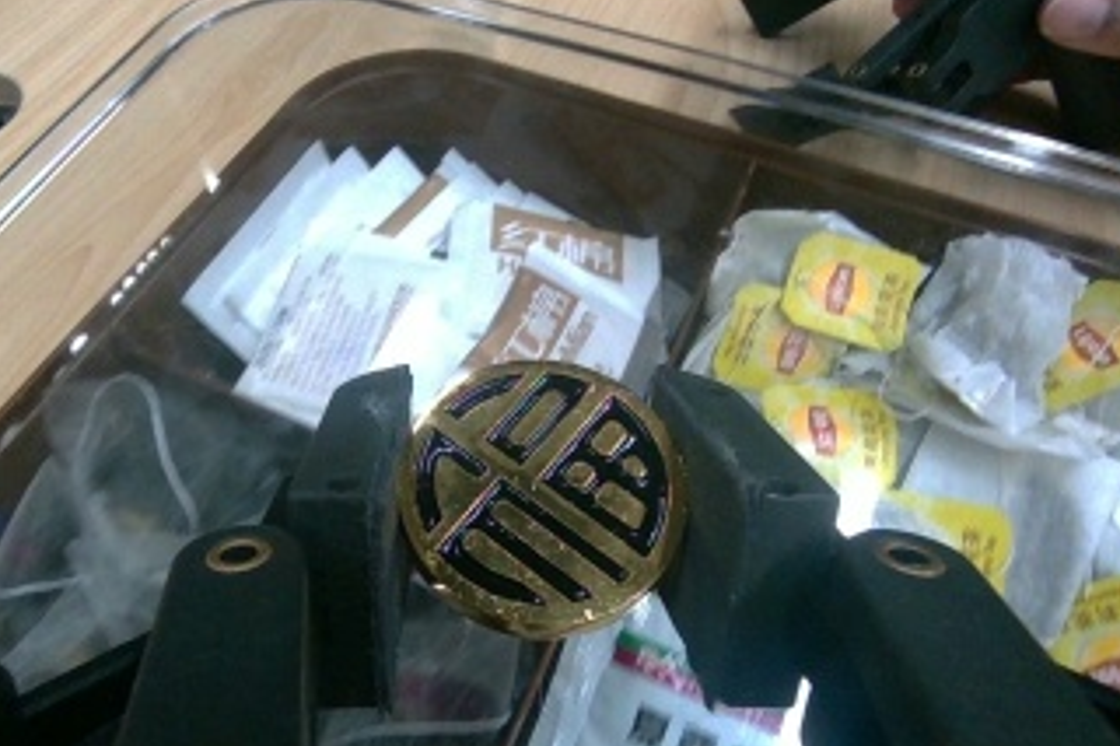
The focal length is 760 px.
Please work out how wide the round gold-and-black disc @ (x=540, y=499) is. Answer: 3.4 cm
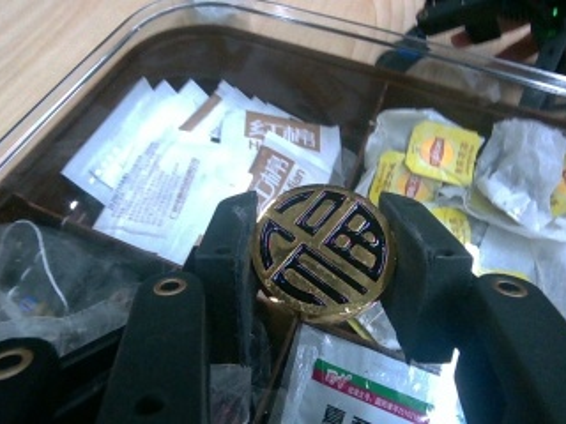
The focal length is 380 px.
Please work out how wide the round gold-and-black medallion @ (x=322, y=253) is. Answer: 3.3 cm
